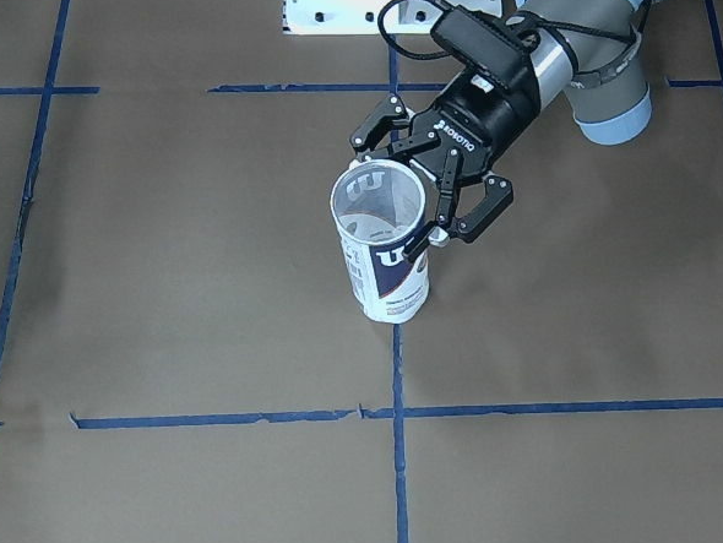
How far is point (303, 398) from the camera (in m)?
0.836
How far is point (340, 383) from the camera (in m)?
0.845
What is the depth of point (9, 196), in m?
0.918
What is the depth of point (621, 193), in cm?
95.6
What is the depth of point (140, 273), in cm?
88.3
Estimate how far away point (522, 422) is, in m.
0.835
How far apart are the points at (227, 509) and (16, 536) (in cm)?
19.1
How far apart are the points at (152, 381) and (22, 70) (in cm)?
42.4
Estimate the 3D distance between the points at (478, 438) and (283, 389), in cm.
19.9
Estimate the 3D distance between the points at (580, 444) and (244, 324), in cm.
35.9
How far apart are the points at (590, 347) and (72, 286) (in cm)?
53.9
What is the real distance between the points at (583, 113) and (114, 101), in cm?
53.8
